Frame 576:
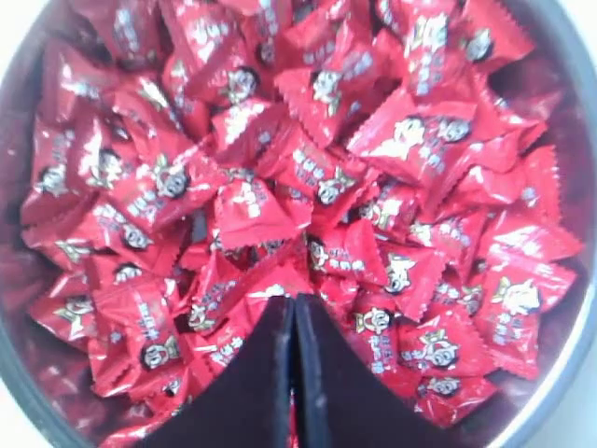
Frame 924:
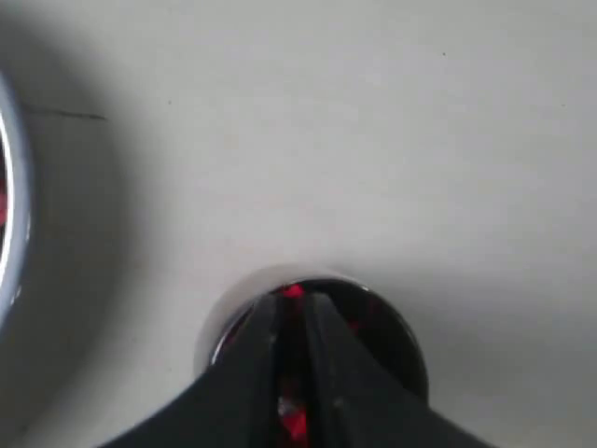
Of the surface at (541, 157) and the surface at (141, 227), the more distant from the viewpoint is the surface at (541, 157).
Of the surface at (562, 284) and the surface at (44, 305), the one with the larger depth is the surface at (562, 284).
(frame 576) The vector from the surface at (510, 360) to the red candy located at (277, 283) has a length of 9.3 centimeters.
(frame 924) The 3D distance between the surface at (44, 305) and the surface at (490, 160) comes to 22.2 centimeters.
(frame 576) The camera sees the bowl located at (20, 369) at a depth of 16.5 centimeters.
